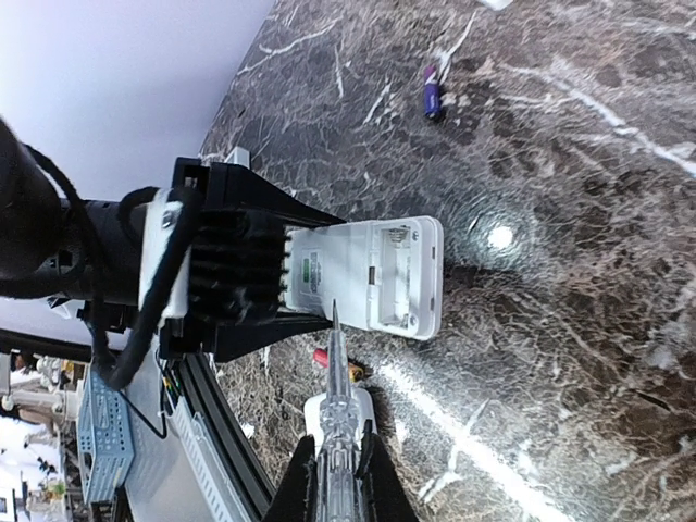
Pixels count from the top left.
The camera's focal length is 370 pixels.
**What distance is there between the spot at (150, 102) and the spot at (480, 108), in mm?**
572mm

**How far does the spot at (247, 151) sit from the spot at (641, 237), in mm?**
418mm

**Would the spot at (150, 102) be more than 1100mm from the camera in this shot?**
no

